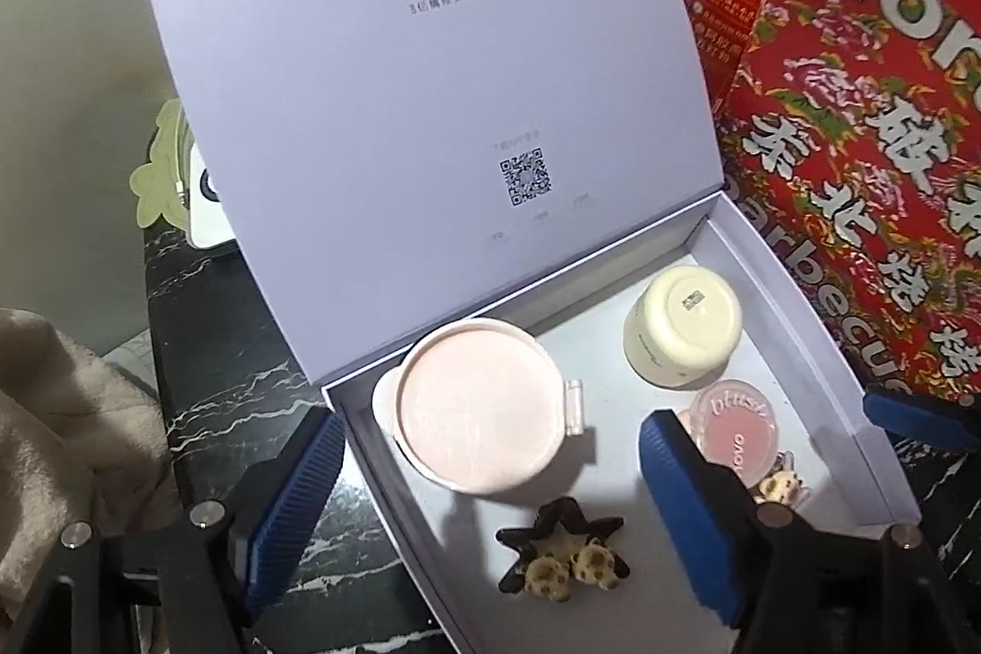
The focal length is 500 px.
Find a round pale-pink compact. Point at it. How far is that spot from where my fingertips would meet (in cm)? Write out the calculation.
Where the fingertips would meet: at (493, 409), depth ≈ 13.1 cm
Round pale-pink compact: at (479, 422), depth ≈ 15.6 cm
Forward = object depth - fingertip depth = 15.6 - 13.1 = 2.5 cm
Right of the fingertips ≈ -0.4 cm
Down from the fingertips ≈ 1.2 cm
Distance = √(forward² + right² + down²) = √(2.5² + (-0.4)² + 1.2²) = 2.8 cm
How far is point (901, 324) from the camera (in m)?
0.21
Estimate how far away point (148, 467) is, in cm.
35.9
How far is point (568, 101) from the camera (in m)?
0.19
